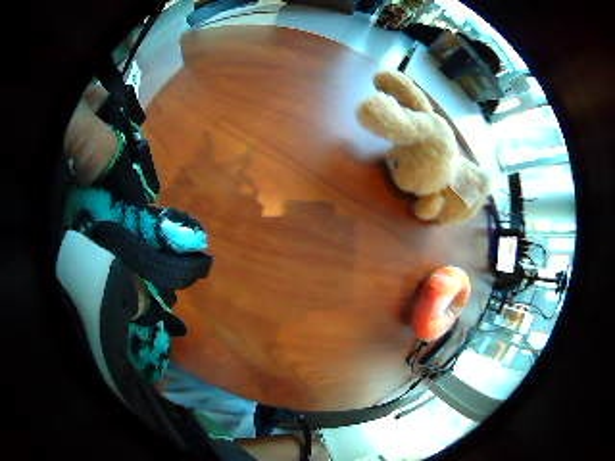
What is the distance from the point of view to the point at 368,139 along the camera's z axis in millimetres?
145

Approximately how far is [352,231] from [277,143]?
0.112 meters

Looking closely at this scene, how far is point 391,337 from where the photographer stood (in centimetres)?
14.5

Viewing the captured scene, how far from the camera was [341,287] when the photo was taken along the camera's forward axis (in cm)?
13.5

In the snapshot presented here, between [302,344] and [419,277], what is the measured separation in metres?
0.164

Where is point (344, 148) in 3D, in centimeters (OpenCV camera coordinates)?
(3.4, -7.6, 13.9)

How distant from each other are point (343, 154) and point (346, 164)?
0.011m

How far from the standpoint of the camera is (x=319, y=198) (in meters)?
0.133

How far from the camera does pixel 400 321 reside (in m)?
0.147

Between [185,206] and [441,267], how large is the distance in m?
0.327

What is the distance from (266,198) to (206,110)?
13.3cm

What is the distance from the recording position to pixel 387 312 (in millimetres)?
144

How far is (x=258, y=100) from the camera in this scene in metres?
0.123

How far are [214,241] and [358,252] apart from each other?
13.6 centimetres

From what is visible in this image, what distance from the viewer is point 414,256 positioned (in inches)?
6.01

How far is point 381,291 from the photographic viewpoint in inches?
5.63

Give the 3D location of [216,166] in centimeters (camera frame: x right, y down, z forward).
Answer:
(-9.0, -5.3, 11.5)

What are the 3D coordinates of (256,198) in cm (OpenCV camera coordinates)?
(-4.9, -2.1, 12.2)
